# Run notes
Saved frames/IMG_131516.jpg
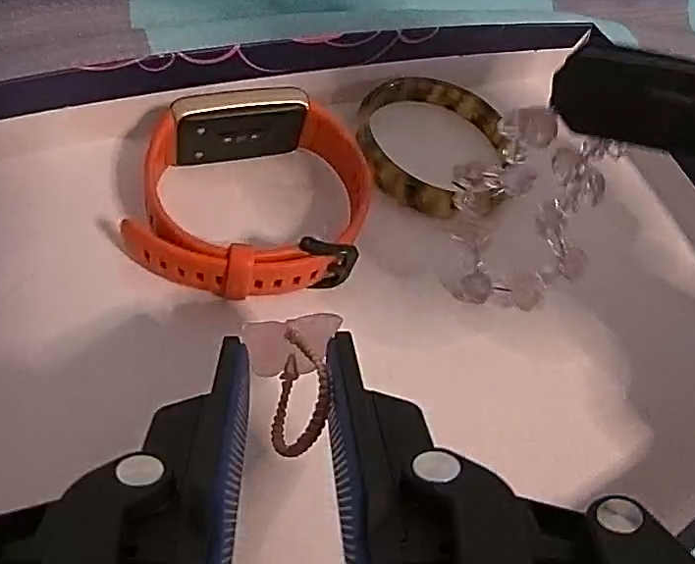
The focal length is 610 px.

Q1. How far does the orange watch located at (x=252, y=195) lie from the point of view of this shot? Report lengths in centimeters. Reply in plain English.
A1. The orange watch located at (x=252, y=195) sits about 18.3 cm away.

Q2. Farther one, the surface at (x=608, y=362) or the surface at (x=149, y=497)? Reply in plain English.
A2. The more distant is the surface at (x=608, y=362).

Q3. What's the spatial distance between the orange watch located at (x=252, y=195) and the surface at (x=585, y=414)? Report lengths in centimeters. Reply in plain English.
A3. I get 12.3 cm.

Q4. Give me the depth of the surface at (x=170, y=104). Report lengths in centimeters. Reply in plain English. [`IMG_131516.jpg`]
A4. The surface at (x=170, y=104) sits about 17.9 cm away.

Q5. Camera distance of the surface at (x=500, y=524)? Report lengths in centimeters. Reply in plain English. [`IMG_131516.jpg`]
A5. Around 7.3 cm.

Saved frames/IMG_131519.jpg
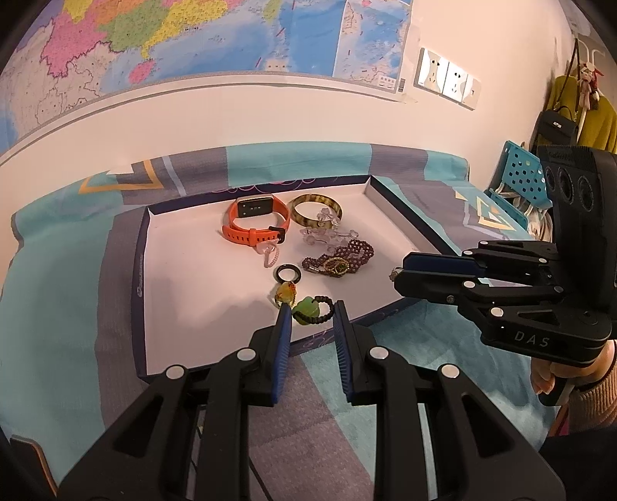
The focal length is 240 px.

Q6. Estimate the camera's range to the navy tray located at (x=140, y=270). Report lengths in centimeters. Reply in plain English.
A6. Approximately 16.1 cm.

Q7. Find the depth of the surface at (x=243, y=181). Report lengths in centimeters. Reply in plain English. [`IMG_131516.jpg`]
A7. 18.5 cm, roughly.

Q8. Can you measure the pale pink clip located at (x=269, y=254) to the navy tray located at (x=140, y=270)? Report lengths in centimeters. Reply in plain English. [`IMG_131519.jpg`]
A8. About 12.2 cm.

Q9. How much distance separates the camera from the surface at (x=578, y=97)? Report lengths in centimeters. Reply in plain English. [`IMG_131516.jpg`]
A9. Roughly 12.2 cm from the viewpoint.

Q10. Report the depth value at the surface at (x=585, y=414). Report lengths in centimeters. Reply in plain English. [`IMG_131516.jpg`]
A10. It's roughly 17.2 cm from the lens.

